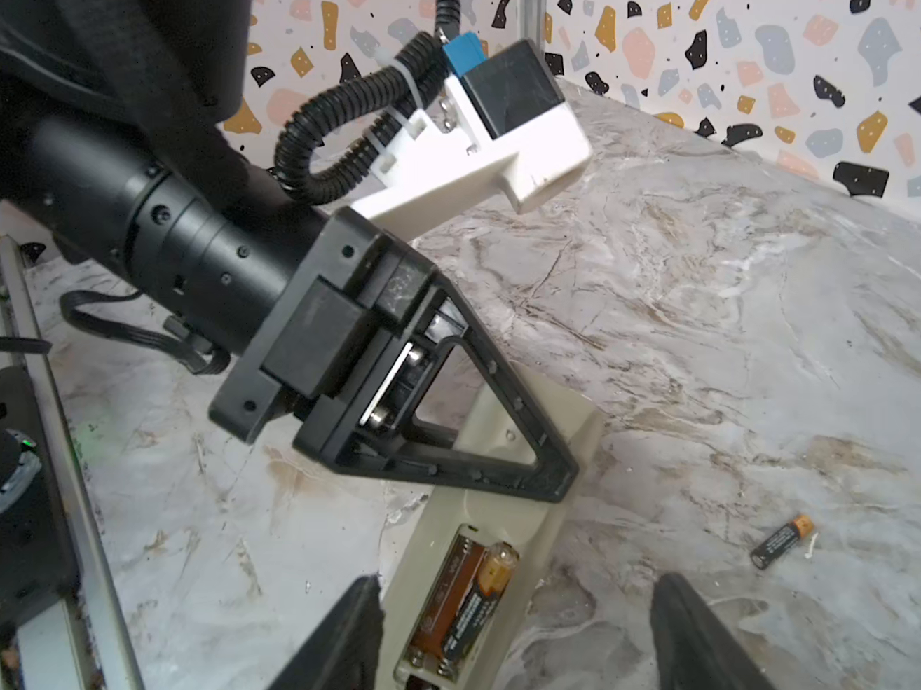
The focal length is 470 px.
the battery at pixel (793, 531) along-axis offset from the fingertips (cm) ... 13.3
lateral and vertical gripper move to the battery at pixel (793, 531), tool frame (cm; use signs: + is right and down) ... 16.2, 13.5
